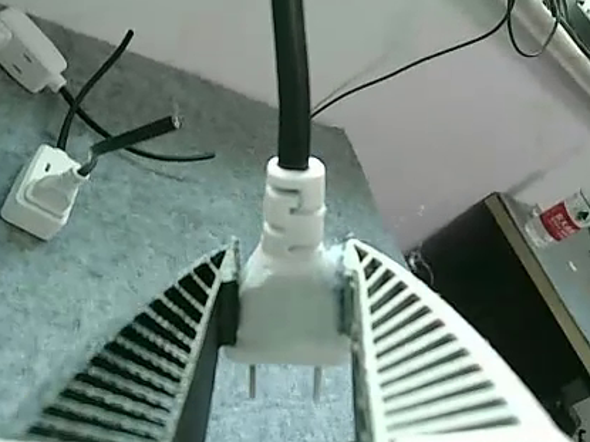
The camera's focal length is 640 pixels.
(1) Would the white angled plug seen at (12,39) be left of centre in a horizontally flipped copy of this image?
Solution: no
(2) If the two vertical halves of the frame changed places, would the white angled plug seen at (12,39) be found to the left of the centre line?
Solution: no
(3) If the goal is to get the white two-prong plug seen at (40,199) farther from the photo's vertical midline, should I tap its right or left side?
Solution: right
